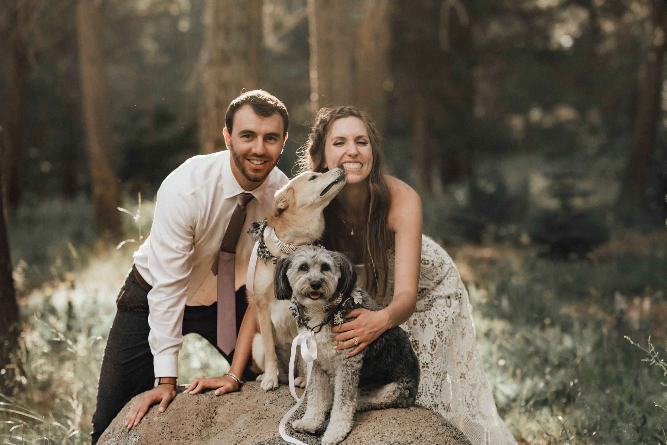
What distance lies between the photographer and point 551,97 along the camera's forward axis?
2769 centimetres

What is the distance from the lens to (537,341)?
4961 millimetres

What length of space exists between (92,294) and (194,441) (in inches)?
199

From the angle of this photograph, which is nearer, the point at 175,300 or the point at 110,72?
the point at 175,300

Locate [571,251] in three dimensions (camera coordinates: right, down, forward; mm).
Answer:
(4685, 579, 9555)

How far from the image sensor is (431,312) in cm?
348

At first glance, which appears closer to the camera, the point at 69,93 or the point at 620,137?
the point at 69,93

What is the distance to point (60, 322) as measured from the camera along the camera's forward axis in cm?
549

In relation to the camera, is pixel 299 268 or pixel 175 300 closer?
pixel 299 268

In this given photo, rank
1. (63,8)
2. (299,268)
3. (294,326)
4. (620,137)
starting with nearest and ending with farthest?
1. (299,268)
2. (294,326)
3. (63,8)
4. (620,137)

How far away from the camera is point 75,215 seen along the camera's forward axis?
15.6m

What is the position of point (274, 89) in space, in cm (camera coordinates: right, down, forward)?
(-243, -549, 2011)

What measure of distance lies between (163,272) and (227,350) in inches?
28.8

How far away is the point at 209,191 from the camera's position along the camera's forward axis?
3287 mm

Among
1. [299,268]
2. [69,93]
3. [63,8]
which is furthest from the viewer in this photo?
[69,93]

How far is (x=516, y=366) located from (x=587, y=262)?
205 inches

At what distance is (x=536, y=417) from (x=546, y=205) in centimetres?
1374

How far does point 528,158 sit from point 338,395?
32594 mm

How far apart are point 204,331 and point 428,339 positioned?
1715 millimetres

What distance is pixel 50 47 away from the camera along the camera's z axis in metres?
15.6

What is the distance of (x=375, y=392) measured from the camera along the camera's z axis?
2.75 m

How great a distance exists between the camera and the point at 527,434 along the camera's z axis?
12.4 feet

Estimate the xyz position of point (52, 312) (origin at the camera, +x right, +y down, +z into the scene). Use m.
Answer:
(-3.46, 1.11, 5.99)
